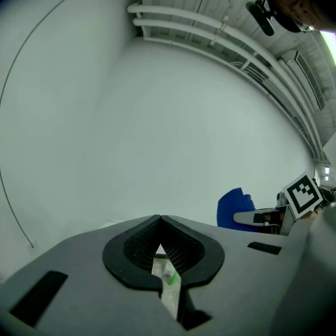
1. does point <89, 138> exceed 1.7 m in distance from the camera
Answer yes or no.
no
